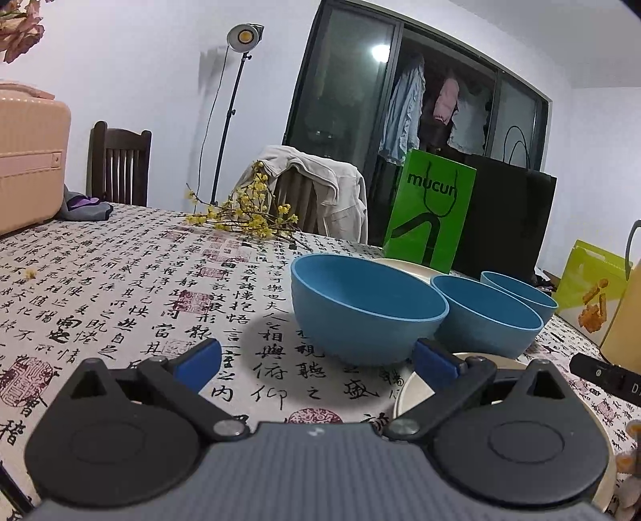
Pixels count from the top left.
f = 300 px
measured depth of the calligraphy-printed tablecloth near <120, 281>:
0.31 m.
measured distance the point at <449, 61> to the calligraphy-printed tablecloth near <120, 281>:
3.07 m.
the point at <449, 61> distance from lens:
2.14 m.
